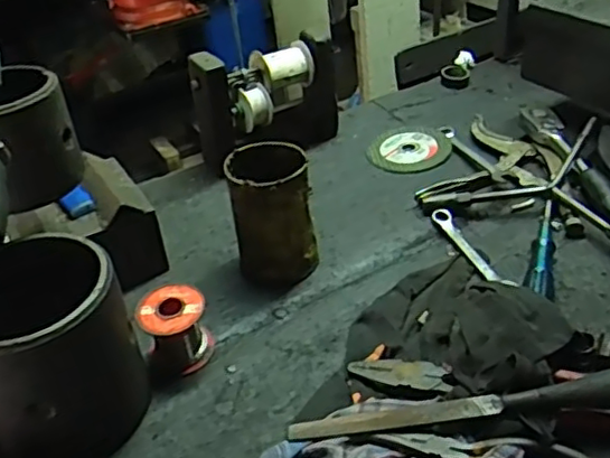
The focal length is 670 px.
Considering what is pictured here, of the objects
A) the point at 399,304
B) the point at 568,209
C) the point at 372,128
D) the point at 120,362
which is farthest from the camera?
the point at 372,128

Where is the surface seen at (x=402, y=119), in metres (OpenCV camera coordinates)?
(0.133, -0.150, 0.909)

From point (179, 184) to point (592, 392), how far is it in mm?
515

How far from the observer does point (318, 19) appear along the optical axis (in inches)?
52.73

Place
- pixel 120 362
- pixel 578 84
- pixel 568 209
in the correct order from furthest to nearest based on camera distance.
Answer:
pixel 578 84 > pixel 568 209 > pixel 120 362

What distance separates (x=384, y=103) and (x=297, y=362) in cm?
50.0

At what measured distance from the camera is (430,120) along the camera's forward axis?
89.2cm

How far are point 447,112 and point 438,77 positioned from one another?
105 mm

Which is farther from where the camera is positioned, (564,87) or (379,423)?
(564,87)

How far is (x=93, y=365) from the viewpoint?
0.459 metres

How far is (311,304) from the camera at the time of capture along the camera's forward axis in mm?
620

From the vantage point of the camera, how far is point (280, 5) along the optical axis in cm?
130.1

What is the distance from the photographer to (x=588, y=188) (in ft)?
2.279

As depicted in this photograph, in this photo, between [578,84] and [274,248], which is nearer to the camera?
[274,248]

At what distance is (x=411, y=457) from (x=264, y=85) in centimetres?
45.8

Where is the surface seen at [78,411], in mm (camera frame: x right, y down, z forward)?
(-152, 123, 472)

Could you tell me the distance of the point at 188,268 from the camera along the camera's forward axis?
68.4cm

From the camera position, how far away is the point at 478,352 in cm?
51.5

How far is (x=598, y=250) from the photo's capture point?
24.89 inches

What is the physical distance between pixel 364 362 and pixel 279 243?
13.7 centimetres

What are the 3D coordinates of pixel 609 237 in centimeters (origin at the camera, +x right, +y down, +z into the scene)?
(28.8, 0.9, 62.4)

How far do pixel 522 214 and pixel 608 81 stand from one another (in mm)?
177

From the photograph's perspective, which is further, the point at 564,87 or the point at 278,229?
the point at 564,87
